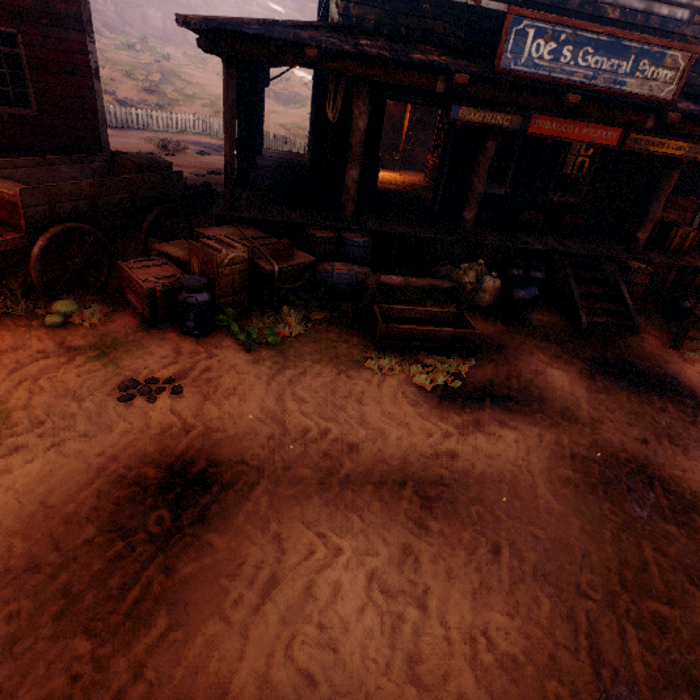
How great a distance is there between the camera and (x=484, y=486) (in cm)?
421

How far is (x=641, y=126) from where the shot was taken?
7.51 metres

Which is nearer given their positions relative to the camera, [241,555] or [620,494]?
[241,555]

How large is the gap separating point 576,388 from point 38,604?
20.6 ft

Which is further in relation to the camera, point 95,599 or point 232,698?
point 95,599

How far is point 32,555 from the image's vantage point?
3.12 meters

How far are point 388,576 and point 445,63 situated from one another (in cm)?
748

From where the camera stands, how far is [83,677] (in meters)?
2.55

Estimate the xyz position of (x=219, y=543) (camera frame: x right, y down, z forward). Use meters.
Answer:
(-1.02, 1.52, 3.35)

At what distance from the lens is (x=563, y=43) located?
6735mm

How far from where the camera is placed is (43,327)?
5.59 metres

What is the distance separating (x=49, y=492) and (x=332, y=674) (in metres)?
2.69

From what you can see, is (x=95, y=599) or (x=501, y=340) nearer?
(x=95, y=599)

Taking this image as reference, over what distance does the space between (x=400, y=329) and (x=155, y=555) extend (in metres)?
3.89

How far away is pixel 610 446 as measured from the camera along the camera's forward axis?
4999 mm

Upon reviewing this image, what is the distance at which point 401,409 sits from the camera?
5081 mm

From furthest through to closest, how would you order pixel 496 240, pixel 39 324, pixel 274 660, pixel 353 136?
pixel 496 240, pixel 353 136, pixel 39 324, pixel 274 660

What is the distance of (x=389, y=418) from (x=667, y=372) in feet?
16.9

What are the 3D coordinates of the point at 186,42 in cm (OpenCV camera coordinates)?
(-1453, -2747, 3738)

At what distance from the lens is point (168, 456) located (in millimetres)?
4028

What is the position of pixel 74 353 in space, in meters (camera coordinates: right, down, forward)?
(-3.36, 0.04, 5.20)

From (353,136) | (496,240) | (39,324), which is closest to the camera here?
(39,324)

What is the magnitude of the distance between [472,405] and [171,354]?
12.9ft
